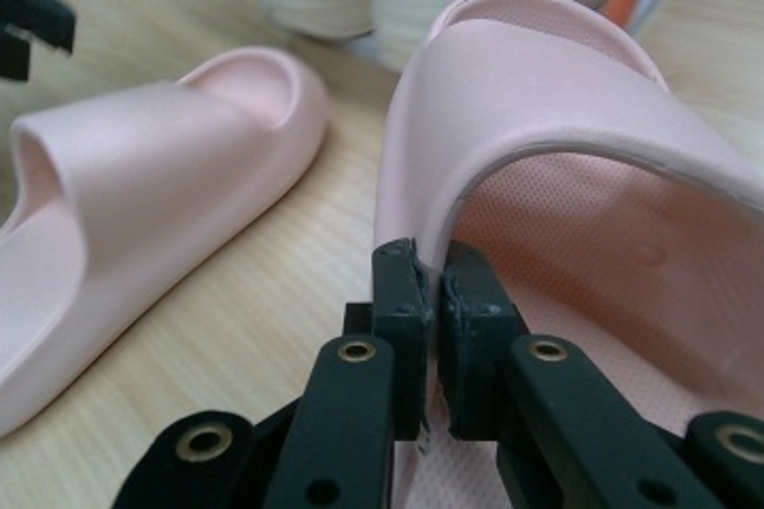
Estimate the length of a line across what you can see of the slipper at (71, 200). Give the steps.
Actual size: about 9.5 cm
Edges: (13, 135), (158, 298)
Size in the image = sqrt((158 - 13)^2 + (298 - 135)^2) = 218 px
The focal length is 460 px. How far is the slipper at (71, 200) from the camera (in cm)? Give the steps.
Distance = focal length * actual size / size in the image = 460 * 9.5 / 218 = 20.0 cm
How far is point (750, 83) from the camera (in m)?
0.226
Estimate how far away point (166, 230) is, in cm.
21.0
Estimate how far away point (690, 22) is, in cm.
25.3
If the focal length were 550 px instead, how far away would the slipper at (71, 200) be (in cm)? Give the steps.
Distance = focal length * actual size / size in the image = 550 * 9.5 / 218 = 24.0 cm
